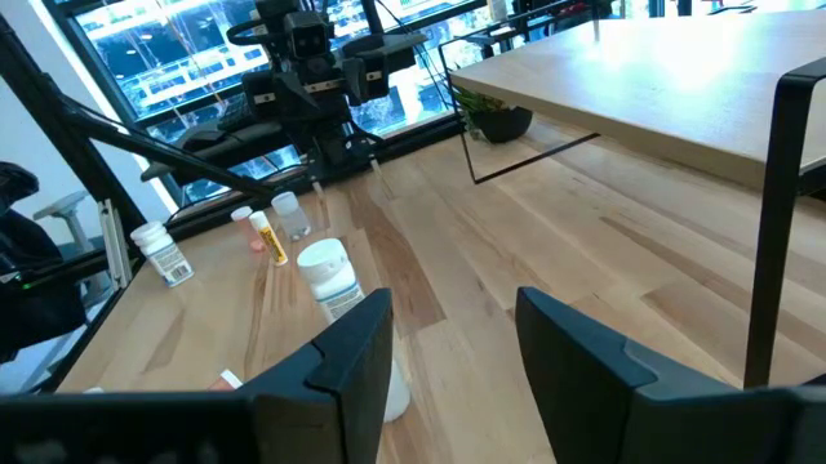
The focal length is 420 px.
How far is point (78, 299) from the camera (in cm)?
153.1
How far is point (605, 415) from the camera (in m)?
0.065
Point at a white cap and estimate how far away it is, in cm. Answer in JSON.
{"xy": [323, 258], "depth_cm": 33.6}
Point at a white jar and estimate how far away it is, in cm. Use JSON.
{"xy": [150, 236], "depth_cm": 54.2}
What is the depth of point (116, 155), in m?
0.699
